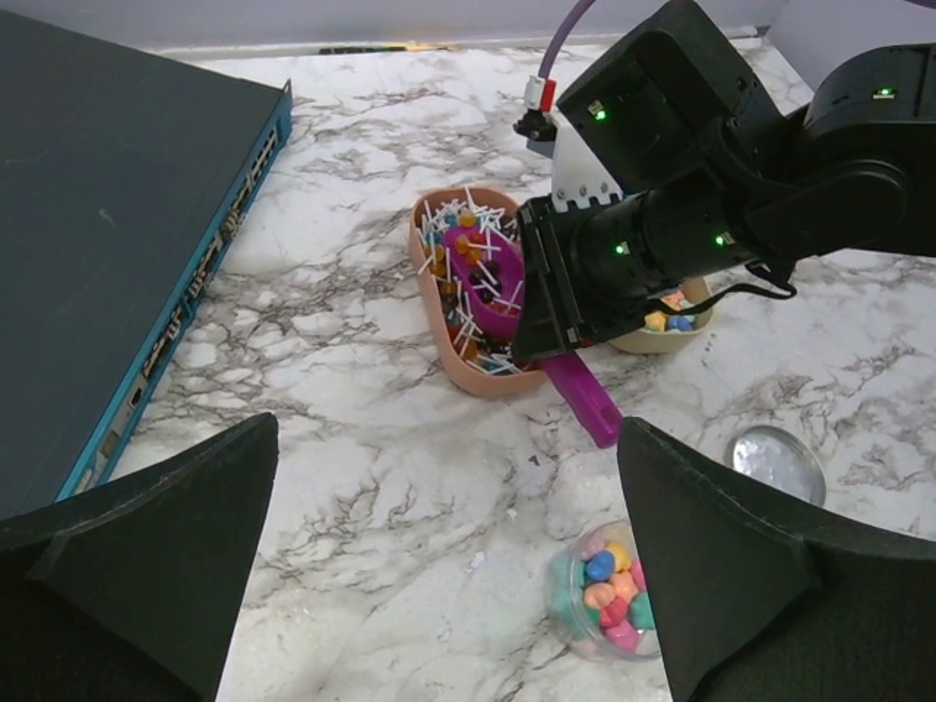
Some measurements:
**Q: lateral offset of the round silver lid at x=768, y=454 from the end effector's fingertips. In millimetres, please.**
right by 260 millimetres

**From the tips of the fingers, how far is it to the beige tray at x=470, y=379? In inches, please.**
approx. 11.4 inches

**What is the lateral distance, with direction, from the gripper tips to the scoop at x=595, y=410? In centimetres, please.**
right by 9.2 centimetres

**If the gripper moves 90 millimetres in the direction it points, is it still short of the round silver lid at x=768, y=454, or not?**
yes

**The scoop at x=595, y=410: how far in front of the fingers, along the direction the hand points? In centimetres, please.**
approx. 14.4 centimetres

